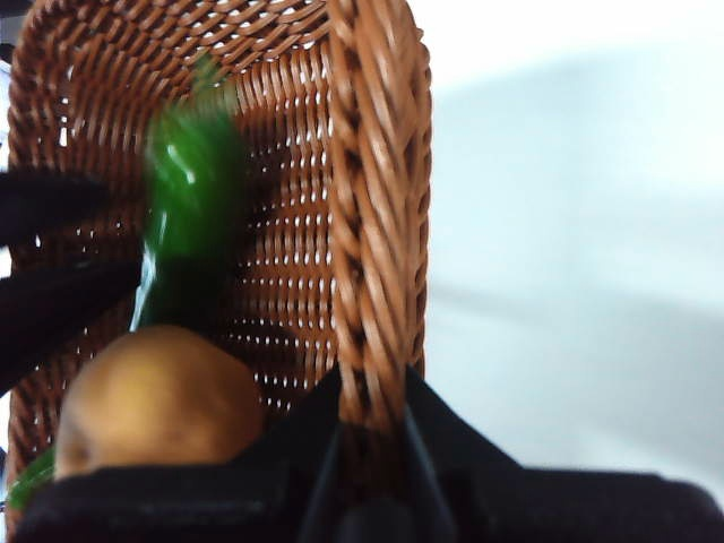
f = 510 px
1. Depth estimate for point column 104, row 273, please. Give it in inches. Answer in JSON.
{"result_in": 8.3}
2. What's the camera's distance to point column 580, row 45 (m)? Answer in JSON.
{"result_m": 0.304}
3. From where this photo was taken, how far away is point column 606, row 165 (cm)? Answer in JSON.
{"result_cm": 27.5}
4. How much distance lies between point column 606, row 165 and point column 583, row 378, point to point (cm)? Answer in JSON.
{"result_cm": 11.4}
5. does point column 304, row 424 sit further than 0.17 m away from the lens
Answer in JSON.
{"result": false}
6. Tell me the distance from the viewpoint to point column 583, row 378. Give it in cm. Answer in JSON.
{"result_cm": 25.1}
